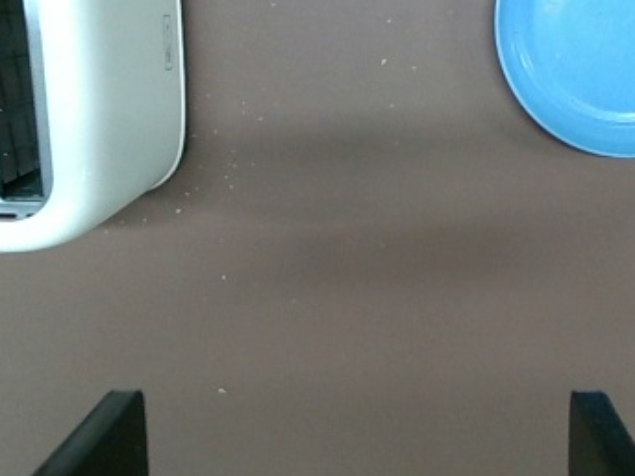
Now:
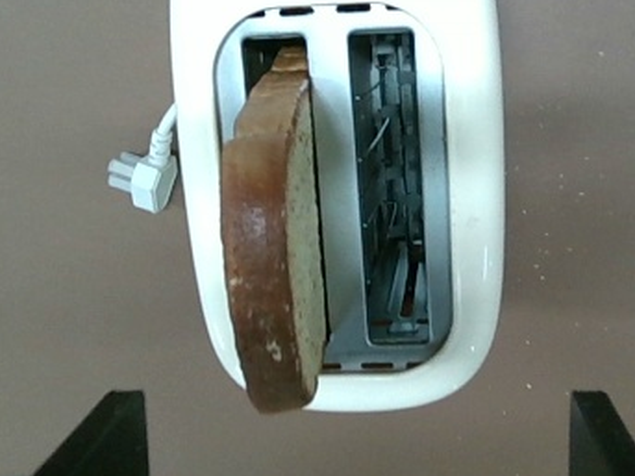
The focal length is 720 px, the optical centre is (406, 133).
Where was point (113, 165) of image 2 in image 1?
out of view
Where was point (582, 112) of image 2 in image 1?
[258, 51]
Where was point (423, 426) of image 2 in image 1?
[139, 308]
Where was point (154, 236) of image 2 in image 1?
out of view
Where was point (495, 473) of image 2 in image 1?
[198, 349]
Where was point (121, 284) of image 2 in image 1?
out of view
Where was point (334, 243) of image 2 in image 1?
out of view
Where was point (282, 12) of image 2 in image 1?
out of view
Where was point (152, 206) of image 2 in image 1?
out of view
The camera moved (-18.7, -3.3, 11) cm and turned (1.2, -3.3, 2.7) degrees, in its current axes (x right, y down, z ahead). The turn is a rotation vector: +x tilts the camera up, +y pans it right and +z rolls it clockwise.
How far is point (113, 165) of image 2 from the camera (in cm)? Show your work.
Match in image 1: out of view, so can't triangulate
Depth ≈ 43.8 cm
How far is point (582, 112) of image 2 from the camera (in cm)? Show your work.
Match in image 1: (258, 51)
Lens distortion: small
Corrected for the turn = (258, 51) rotated by (-1.2, 3.3, -2.7) degrees = (298, 73)
Disparity in x = 298 - 582 = -284 px
Pixels from centre = 298 - 406 = -108 px
Depth = (focal length · move right - pixels from centre · move ahead) / disparity = (720 · (-18.7) - (-108) · 11) / (-284) = (-13464 - (-1188)) / (-284) = -12276 / (-284) = 43.2 cm
